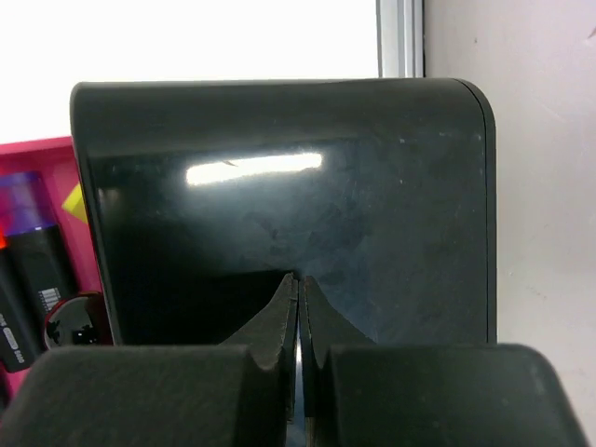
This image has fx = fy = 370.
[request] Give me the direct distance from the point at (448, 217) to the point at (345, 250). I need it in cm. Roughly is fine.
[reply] About 6 centimeters.
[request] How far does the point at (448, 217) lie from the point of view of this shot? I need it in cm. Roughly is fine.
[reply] About 18 centimeters.
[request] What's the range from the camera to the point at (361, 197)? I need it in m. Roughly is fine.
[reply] About 0.16 meters.
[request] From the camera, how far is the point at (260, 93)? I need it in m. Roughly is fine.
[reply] About 0.14 meters.
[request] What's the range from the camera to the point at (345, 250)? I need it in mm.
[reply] About 158 millimeters.
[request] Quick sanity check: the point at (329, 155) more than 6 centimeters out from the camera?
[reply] Yes.
